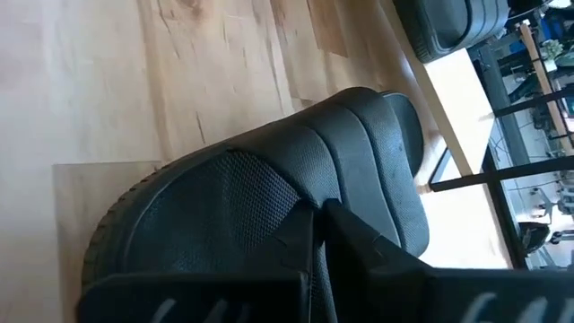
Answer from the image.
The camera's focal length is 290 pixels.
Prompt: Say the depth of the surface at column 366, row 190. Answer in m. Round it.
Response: 0.13 m

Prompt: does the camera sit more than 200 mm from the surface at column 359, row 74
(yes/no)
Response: Yes

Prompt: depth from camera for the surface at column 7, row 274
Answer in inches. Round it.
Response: 4 in

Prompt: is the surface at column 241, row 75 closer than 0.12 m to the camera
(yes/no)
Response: No

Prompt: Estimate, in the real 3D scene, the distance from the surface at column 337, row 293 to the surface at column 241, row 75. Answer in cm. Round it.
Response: 14 cm

